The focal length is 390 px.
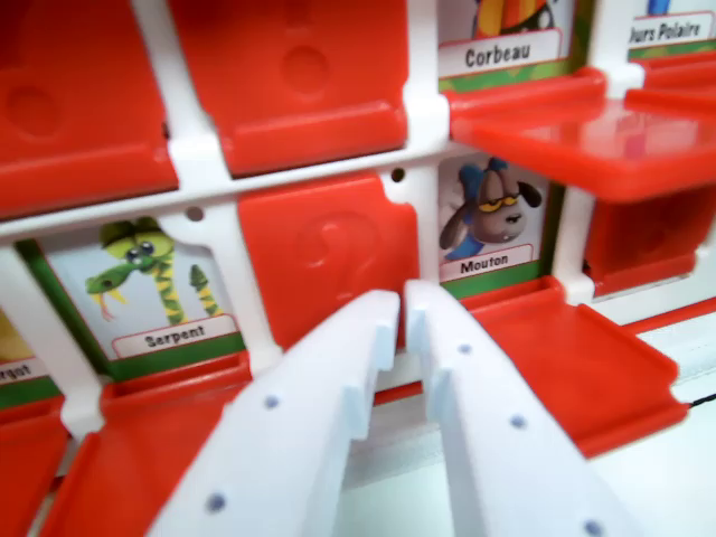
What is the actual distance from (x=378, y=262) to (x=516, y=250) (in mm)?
34

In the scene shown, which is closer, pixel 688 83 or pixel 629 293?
pixel 688 83

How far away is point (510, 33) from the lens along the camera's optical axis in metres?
0.06

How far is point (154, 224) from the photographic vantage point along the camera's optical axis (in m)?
0.06

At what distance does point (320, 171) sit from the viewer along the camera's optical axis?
0.06 m

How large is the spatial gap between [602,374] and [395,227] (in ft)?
0.13

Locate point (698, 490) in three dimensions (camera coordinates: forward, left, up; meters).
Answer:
(0.103, -0.093, -0.065)

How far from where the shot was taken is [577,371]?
63 millimetres

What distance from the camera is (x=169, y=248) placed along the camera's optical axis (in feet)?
0.21

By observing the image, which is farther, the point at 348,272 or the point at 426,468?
the point at 426,468

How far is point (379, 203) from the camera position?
6.2 cm

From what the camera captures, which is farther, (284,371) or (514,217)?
(514,217)

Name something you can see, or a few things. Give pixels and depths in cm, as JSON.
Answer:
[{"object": "Mouton card", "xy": [492, 218], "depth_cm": 7.8}, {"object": "board", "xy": [420, 123], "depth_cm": 5.5}, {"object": "Serpent card", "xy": [151, 286], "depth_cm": 6.8}, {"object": "Corbeau card", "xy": [503, 39], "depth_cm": 6.1}]

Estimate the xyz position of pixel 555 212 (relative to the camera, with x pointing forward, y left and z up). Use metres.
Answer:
(0.081, -0.041, 0.009)

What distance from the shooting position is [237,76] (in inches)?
1.91

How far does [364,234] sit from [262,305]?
0.02 metres

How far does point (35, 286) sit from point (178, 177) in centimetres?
3.0

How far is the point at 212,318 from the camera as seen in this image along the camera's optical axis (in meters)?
0.07
